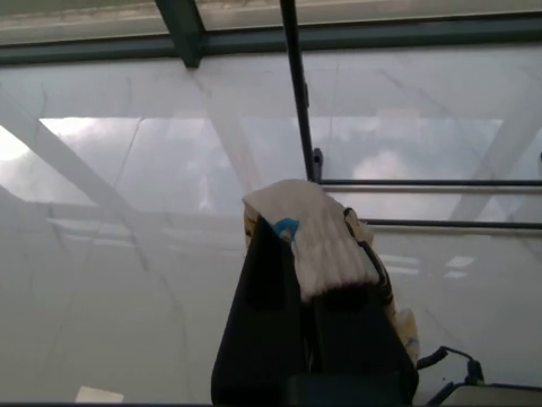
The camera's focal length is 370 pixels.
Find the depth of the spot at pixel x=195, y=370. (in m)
Around 1.062 meters
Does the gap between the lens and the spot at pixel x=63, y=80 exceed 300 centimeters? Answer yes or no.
No
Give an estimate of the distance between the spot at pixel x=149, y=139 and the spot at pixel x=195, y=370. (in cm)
Around 94.5 centimeters
